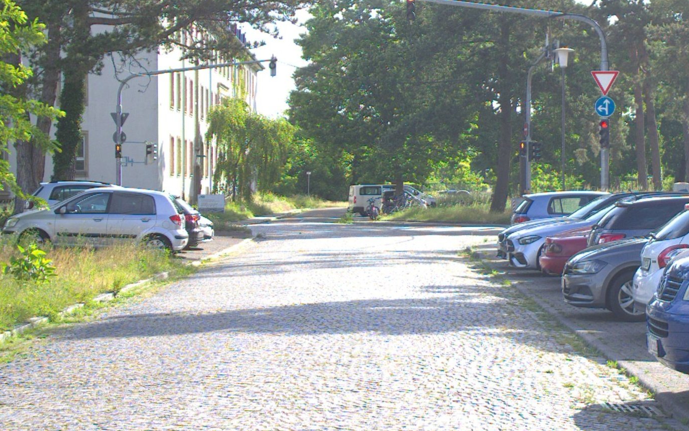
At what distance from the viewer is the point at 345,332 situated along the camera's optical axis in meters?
17.9

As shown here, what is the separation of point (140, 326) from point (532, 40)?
201 feet

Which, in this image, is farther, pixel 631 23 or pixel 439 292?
pixel 631 23

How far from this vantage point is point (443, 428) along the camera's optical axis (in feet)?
36.7

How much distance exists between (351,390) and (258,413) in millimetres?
1554

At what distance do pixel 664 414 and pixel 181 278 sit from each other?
17359 millimetres

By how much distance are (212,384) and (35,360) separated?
118 inches

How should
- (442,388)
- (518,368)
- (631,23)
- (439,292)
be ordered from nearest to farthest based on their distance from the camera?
(442,388), (518,368), (439,292), (631,23)

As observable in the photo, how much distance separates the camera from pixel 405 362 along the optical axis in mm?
14859

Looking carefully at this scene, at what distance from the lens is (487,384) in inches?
534

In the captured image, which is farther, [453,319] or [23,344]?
[453,319]

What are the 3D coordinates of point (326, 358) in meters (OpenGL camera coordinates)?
(-0.16, -1.25, -15.11)

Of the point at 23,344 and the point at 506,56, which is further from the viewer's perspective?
the point at 506,56

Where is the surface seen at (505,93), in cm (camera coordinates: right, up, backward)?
(720, 542, -7709)

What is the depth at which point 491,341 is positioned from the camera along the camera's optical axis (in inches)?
682

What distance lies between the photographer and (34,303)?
781 inches

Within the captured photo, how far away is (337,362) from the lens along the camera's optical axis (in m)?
14.8

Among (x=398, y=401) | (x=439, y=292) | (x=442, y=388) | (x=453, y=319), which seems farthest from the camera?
(x=439, y=292)

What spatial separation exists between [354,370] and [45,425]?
3693mm

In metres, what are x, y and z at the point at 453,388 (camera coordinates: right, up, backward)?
(0.85, -1.34, -13.41)

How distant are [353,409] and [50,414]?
2101 mm

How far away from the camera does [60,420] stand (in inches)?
457

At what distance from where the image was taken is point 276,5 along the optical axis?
57.3 meters
